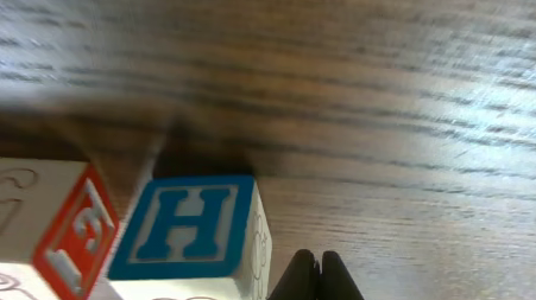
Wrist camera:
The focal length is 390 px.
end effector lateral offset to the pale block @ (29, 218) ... 6.3 cm left.
